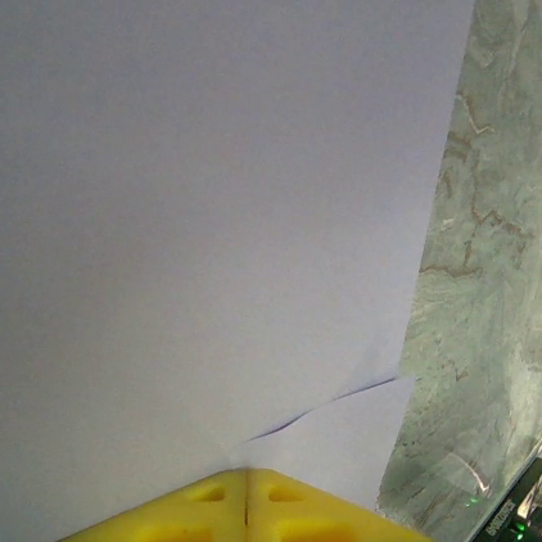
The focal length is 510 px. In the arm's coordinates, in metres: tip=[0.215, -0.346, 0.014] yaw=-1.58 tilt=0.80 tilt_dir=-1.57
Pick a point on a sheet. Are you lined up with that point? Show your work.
Sheet: pixel (140, 231)
Where the gripper would land if lowered vertically: (235, 493)
Gap right in the picture ≈ -0.017 m
Gap up in the picture ≈ 0.055 m
Picture right, in the arm's axes = (cos(yaw), sin(yaw)) = (cos(-1.58), sin(-1.58)) = (-0.009, -1.000)
Picture up, in the arm's axes = (-sin(yaw), cos(yaw)) = (1.000, -0.009)
Move = gap right × picture right + gap up × picture up = -0.017 × (-0.009, -1.000) + 0.055 × (1.000, -0.009) = (0.055, 0.017) m
Goal = tip + move = (0.215, -0.346) + (0.055, 0.017) = (0.270, -0.329) m
Length of the move = √(0.055² + 0.017²) = 0.058 m
Lined up (within 0.02 m)? 0.058 ≥ 0.02, so no
